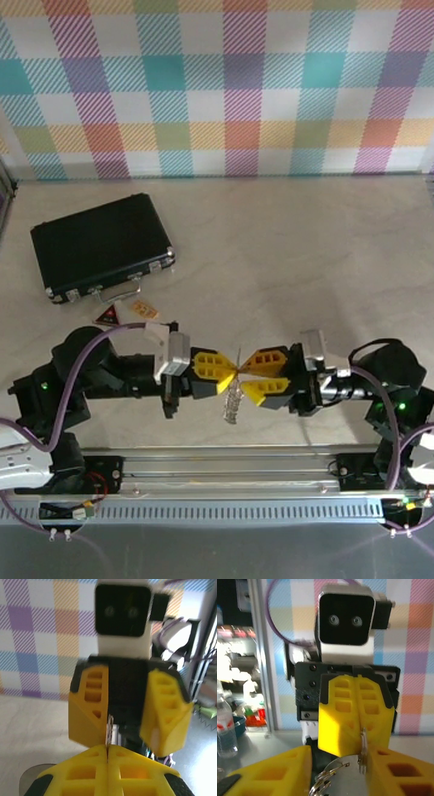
Which is more close to camera, the spot at pixel (263,662) or the spot at pixel (337,723)?
Going with the spot at pixel (337,723).

Looking at this photo, what's the depth of the spot at pixel (423,697)?
718 mm.

How far is the spot at pixel (279,727) from where the picture was taken?
Somewhere near 815 mm.

In this picture, how far from the camera is the spot at pixel (297,632)?
703 mm, roughly.

Given the spot at pixel (351,730) and the spot at pixel (302,691), return the one closer to the camera.
The spot at pixel (351,730) is in front.

how far away is the spot at pixel (423,697) from the spot at pixel (263,662)
It's about 670 mm.

Tell me how far it is between the spot at pixel (302,691) and the spot at pixel (279,727).
Just about 695 mm.

